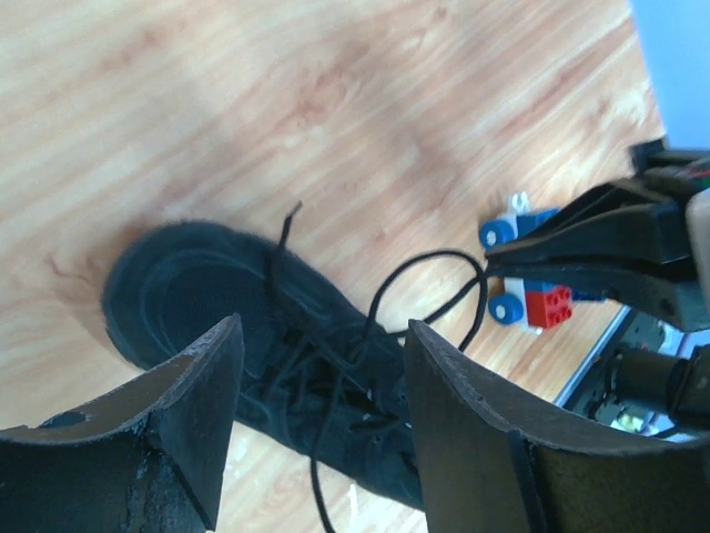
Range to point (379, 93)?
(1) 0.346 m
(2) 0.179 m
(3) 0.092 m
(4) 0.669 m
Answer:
1
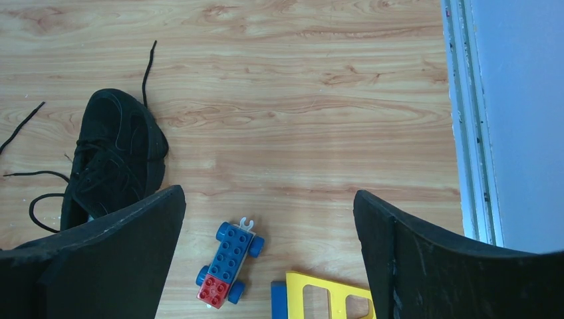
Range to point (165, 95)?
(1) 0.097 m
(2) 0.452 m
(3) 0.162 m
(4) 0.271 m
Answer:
2
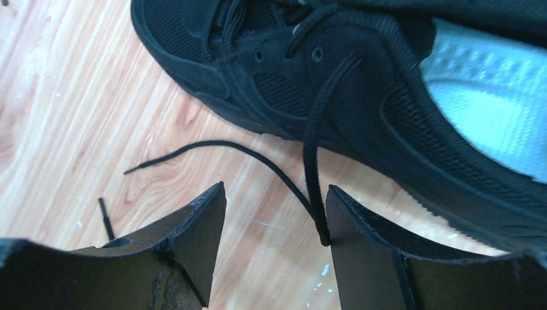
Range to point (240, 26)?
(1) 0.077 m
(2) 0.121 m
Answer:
2
